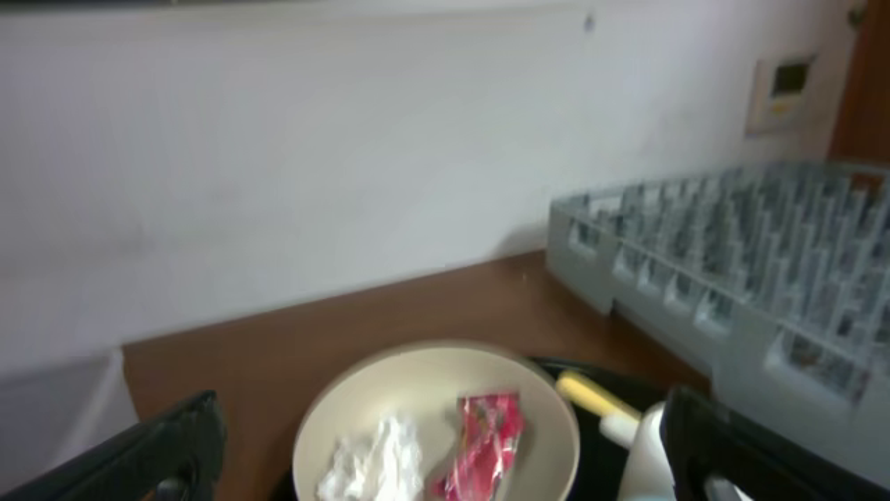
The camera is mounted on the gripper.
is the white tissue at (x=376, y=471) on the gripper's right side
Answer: Nope.
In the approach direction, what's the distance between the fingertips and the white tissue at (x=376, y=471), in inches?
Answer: 5.4 in along the approach axis.
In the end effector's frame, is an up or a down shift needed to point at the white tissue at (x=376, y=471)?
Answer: Move the gripper down.
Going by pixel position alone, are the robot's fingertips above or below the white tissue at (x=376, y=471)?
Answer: The robot's fingertips appear above the white tissue at (x=376, y=471) in the image.
